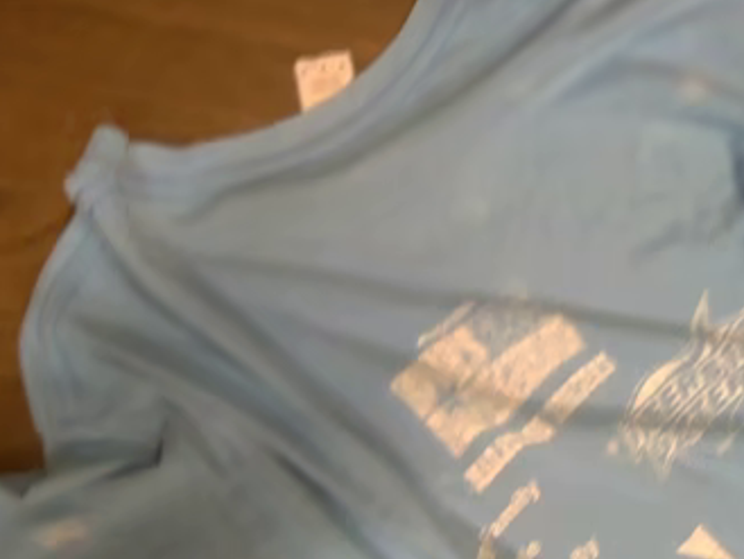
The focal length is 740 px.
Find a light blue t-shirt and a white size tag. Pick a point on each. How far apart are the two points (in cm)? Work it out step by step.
Light blue t-shirt: at (464, 331), depth ≈ 34.6 cm
White size tag: at (324, 71), depth ≈ 33.6 cm
Gap in the image plane ≈ 13.6 cm
Depth gap = 34.6 − 33.6 = 1.0 cm
Distance = √(gap in the image plane² + depth gap²) = √(13.6² + 1.0²) = 13.6 cm
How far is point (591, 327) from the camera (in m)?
0.352
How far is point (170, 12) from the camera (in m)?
0.328
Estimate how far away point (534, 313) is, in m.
0.349
